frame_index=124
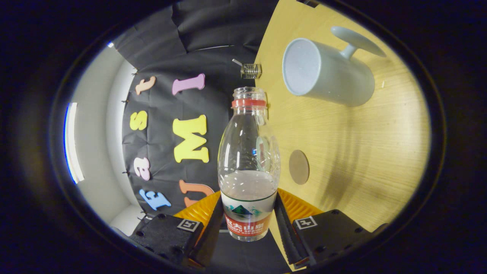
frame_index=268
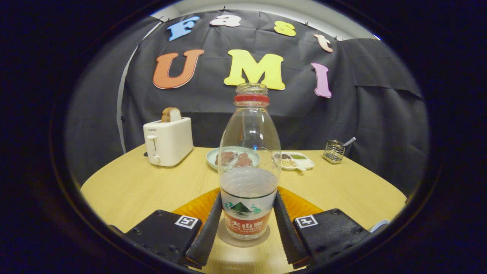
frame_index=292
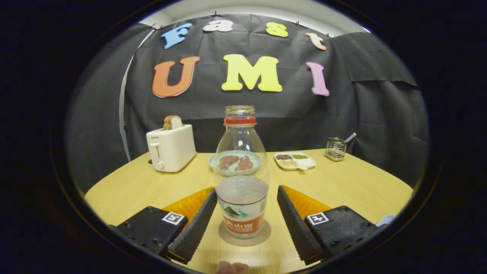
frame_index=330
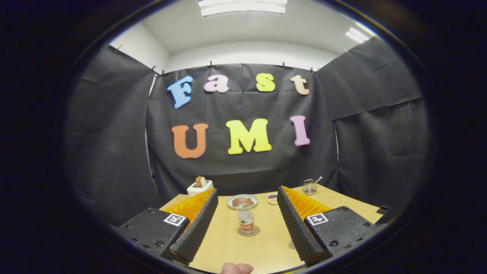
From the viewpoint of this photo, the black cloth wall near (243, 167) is 927 millimeters away.
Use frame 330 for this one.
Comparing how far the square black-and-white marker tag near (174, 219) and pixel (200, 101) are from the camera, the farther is pixel (200, 101).
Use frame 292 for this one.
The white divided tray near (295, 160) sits 458 millimeters from the camera.
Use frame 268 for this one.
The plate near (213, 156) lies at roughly 463 millimeters from the camera.
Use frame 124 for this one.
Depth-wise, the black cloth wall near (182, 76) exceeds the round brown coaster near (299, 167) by 480 millimeters.
